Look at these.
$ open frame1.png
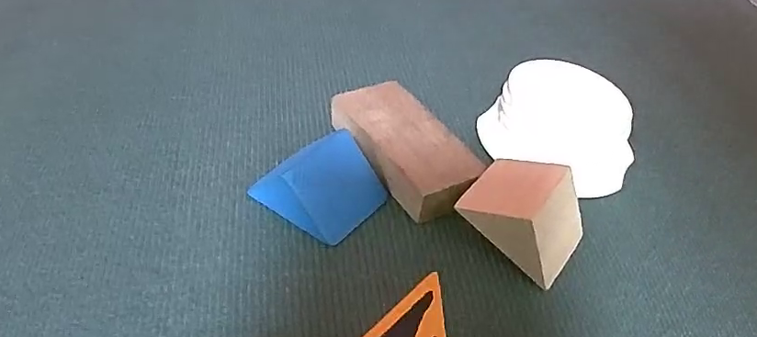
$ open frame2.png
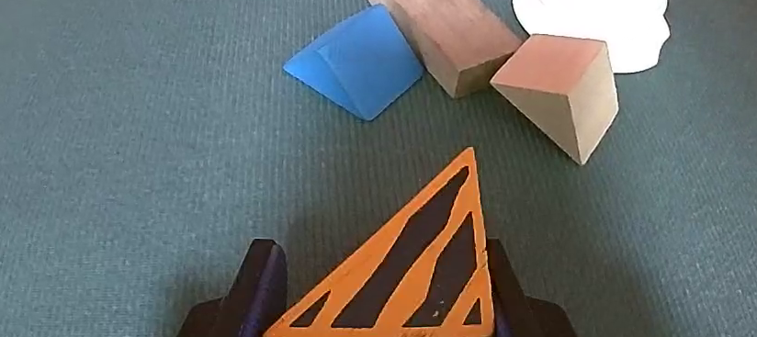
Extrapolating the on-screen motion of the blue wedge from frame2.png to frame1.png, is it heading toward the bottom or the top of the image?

The bottom

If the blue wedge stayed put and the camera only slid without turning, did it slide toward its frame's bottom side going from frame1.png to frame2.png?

Yes

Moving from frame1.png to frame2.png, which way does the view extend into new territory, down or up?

Down

